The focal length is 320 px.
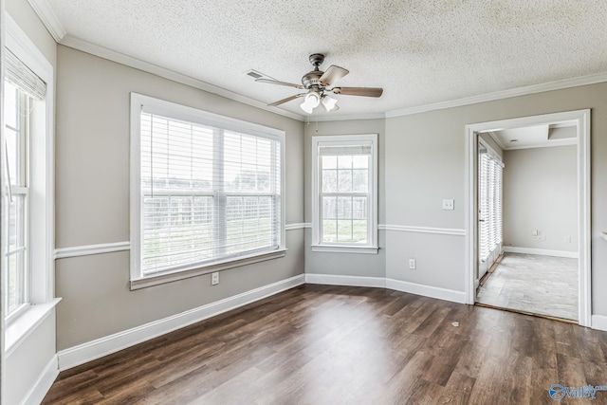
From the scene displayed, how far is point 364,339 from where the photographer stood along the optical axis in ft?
9.40

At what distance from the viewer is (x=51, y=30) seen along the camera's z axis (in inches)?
84.6

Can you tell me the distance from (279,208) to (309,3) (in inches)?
104

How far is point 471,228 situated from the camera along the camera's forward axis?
376 cm

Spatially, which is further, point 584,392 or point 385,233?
point 385,233

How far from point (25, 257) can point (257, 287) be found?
231 centimetres

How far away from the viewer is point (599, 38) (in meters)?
2.35

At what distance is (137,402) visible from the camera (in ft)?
6.53

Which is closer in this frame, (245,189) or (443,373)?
(443,373)

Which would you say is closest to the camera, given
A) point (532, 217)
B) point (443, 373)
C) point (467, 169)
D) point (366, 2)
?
point (366, 2)

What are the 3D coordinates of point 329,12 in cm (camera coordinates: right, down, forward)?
(16, -119, 203)

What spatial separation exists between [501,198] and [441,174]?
3.75 metres

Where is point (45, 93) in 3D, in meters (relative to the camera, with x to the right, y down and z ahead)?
(-1.69, -0.72, 2.12)

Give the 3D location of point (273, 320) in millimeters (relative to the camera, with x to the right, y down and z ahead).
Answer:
(-304, 1197, 3297)

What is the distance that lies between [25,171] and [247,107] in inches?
87.2

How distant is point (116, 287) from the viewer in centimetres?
263

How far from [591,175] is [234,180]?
11.7 ft

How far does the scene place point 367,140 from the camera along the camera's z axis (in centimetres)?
447

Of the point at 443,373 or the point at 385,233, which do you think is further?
the point at 385,233

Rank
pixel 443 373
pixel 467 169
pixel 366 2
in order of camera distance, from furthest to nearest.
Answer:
pixel 467 169 → pixel 443 373 → pixel 366 2

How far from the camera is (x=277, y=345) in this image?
108 inches

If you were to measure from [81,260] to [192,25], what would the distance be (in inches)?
74.5

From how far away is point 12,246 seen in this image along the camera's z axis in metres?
1.94
